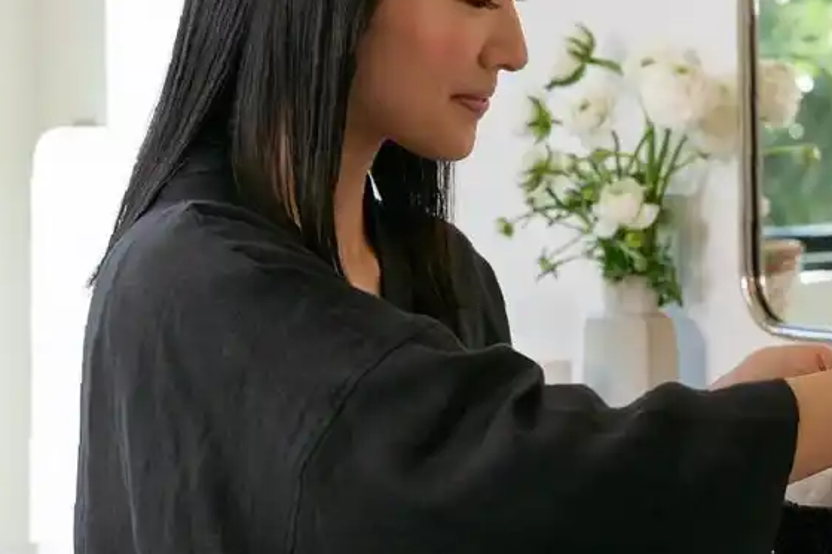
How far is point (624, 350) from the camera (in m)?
2.125
